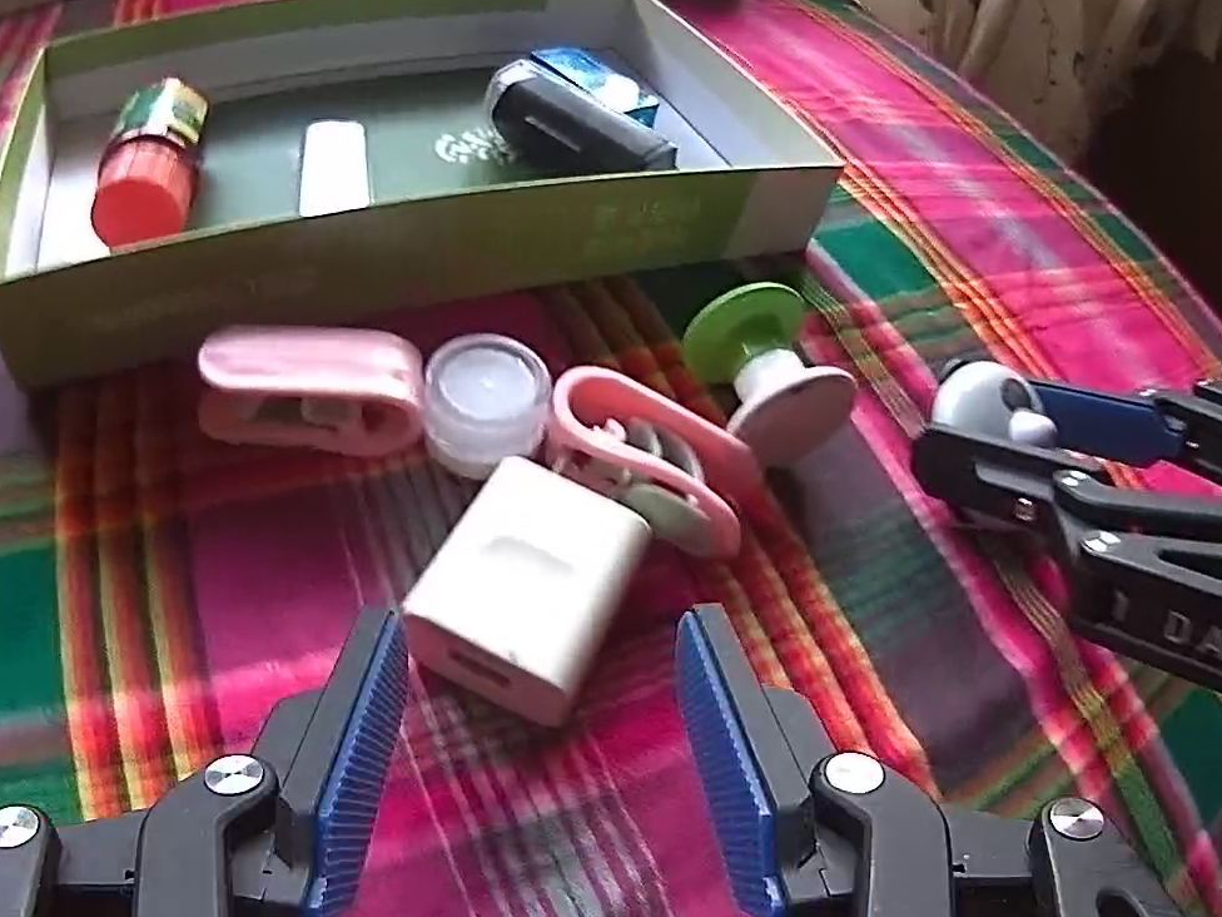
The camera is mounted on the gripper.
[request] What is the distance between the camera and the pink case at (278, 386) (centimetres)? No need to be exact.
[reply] 15 cm
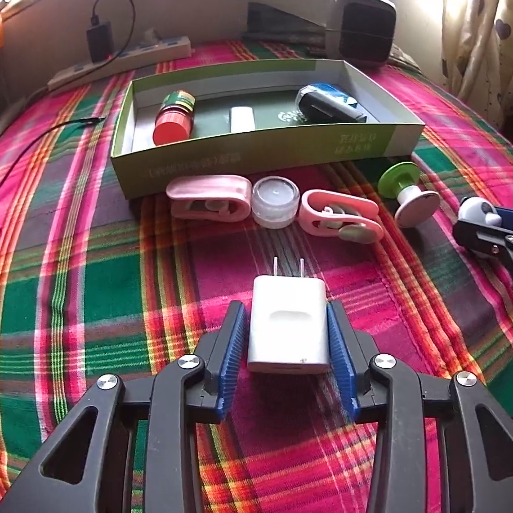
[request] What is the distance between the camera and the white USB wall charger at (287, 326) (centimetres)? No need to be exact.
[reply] 11 cm
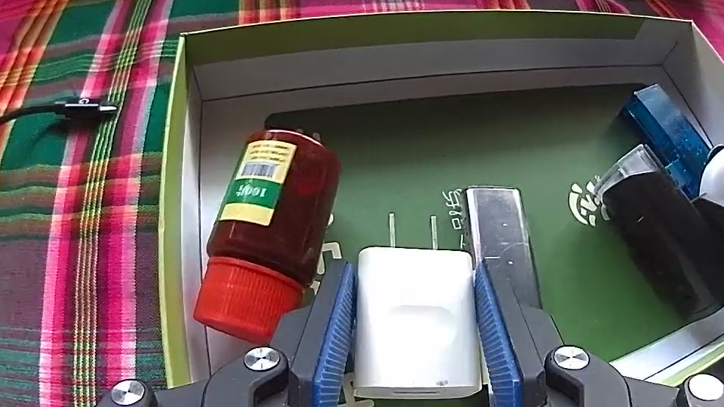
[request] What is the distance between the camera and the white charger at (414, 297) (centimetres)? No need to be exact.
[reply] 11 cm
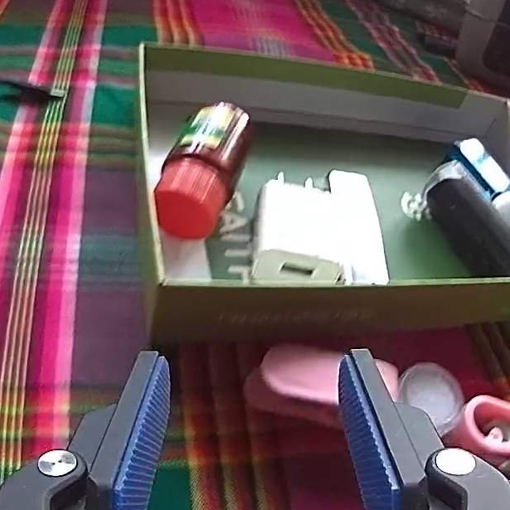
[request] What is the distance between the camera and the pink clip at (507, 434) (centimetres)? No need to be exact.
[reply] 16 cm
